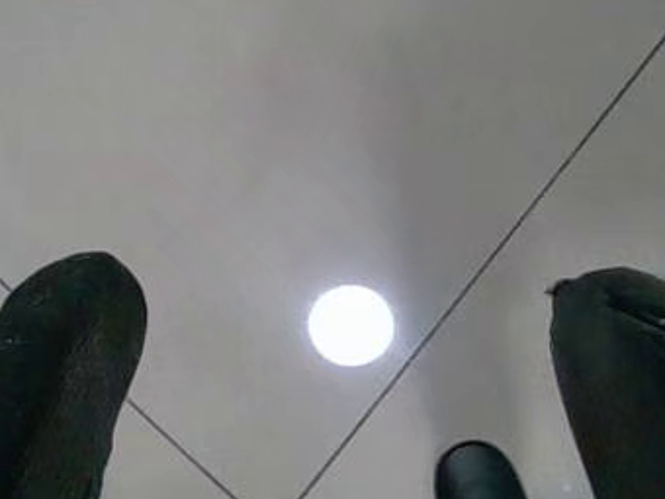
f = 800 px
Distance (point (175, 67), point (265, 292)) (cm)	24.3
real distance point (296, 237) to point (423, 357) (cm)	15.0
range to point (265, 292) (cm)	69.7
distance camera to point (423, 357) (cm)	67.1
distance from point (429, 300) to point (6, 408) (cm)	62.6
viewer distance to point (296, 237) (cm)	70.3
point (175, 67) observed depth (cm)	76.3
